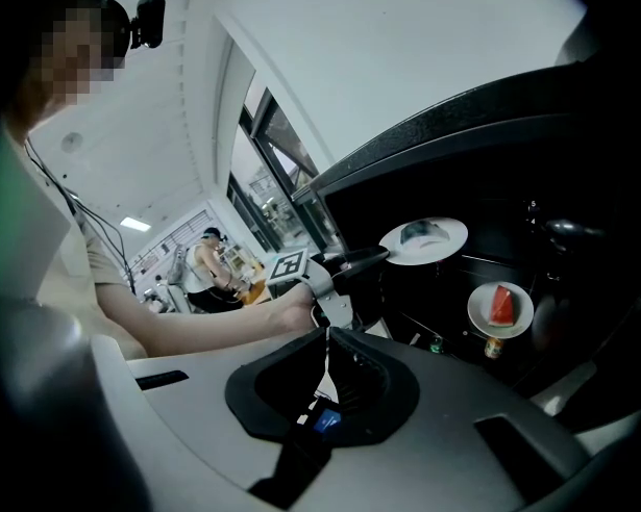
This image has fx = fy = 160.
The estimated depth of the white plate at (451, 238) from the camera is 18.7 cm.
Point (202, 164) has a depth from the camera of 243.7 cm.
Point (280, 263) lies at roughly 25.0 cm from the camera.
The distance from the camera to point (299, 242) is 244.0 cm.
